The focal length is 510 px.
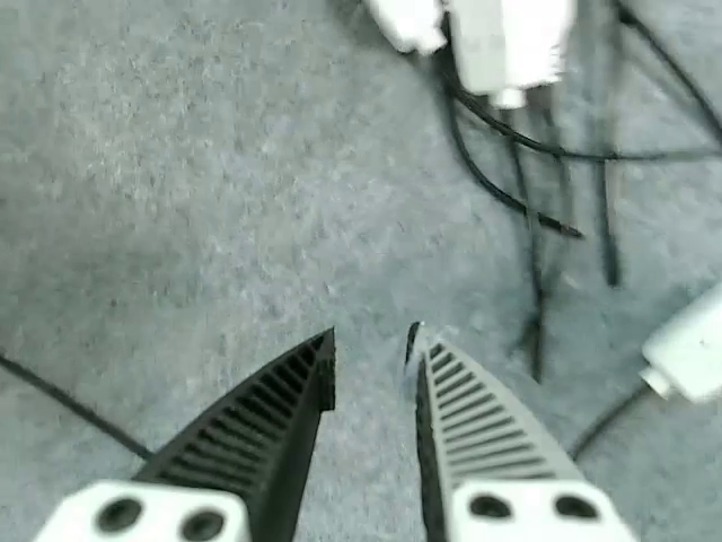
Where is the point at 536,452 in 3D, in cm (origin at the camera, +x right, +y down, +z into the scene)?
(2.9, 3.0, 8.5)

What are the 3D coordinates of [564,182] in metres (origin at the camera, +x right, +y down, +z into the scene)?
(0.090, -0.039, 0.226)

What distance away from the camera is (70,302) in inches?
10.79

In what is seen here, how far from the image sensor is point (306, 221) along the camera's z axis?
0.809 ft

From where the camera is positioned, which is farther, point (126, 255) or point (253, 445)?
point (126, 255)

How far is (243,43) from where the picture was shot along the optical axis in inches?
9.20

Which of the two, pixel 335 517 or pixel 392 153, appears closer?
pixel 392 153

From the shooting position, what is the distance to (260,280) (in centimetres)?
25.6

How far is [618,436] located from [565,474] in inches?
7.69

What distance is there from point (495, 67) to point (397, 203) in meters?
0.072

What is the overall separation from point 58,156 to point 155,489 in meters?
0.237

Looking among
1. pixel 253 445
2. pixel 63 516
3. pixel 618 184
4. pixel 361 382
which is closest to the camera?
pixel 63 516

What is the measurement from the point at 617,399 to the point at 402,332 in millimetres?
106

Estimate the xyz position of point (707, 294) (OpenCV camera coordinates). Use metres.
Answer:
(0.155, 0.010, 0.228)

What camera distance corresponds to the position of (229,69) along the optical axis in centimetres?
23.7

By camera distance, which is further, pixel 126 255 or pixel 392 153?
pixel 126 255

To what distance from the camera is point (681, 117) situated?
214 mm

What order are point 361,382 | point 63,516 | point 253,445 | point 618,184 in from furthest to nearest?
point 361,382, point 618,184, point 253,445, point 63,516

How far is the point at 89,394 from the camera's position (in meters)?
0.284

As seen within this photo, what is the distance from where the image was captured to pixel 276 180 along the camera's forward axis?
0.245 m

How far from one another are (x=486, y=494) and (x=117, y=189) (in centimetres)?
24.1

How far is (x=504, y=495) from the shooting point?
0.075m

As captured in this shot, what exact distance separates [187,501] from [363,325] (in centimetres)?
18.1
